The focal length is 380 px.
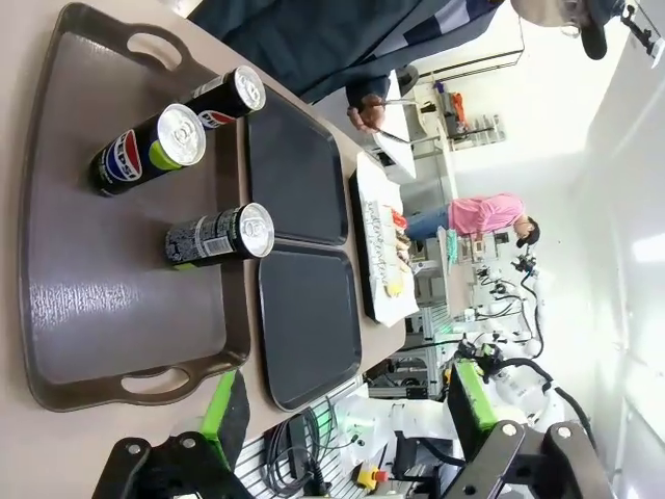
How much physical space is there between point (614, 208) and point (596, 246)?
0.553 meters

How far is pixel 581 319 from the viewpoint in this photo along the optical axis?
11.027 feet

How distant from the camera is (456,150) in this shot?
3.998m

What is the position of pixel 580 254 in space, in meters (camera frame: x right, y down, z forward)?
(2.613, -0.005, 3.376)

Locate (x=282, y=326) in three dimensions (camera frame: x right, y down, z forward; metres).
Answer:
(-0.077, 0.111, 0.568)

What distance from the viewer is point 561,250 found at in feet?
11.432

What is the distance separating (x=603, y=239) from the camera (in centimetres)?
305.5

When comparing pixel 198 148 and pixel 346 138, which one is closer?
pixel 198 148

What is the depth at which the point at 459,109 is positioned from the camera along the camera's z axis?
3.896m

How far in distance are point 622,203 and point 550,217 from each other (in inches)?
37.81

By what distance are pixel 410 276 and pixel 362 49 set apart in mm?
680

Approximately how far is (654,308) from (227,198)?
3271 millimetres

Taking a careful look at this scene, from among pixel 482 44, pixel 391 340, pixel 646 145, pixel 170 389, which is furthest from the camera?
pixel 482 44

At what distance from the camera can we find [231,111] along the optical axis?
1.208ft

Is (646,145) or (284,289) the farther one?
(646,145)

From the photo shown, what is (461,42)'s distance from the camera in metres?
0.716

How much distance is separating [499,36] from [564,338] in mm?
3238

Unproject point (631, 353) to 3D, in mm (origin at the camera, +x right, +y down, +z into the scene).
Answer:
(2707, 900, 2554)

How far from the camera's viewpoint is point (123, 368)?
312 mm

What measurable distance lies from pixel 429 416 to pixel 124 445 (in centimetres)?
103.3

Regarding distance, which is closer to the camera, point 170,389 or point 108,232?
point 108,232

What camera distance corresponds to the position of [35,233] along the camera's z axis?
250 millimetres

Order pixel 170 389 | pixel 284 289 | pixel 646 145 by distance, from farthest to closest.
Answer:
pixel 646 145, pixel 284 289, pixel 170 389
